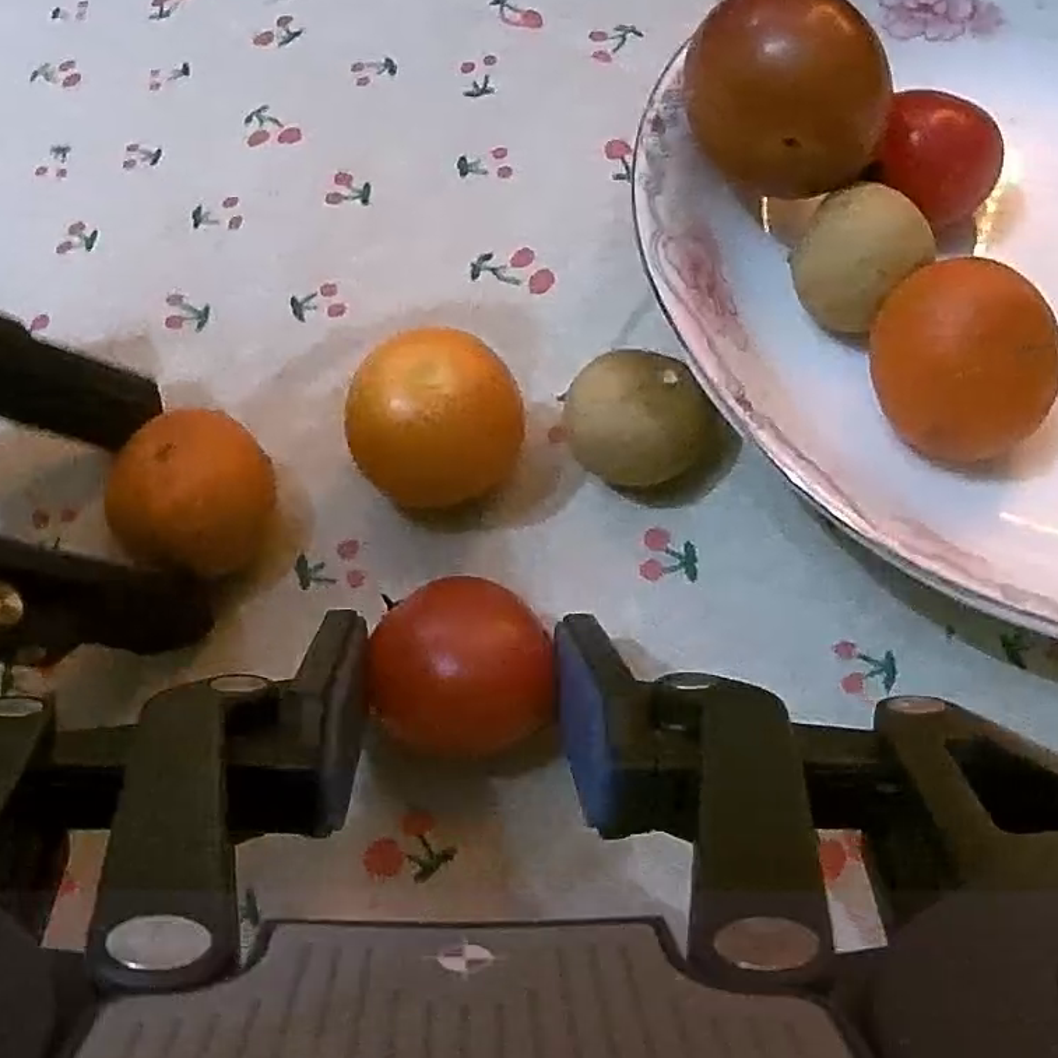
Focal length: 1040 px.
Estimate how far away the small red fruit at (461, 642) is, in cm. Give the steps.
Actual size ≈ 2.6 cm
Edges: (461, 576), (461, 761)
Apparent size = 761 − 576 = 185 px
Distance from the camera = focal length × actual size / apparent size = 1040 × 2.6 / 185 = 14.6 cm
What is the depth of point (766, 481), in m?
0.19
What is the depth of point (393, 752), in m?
0.17
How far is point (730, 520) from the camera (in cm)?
18.5
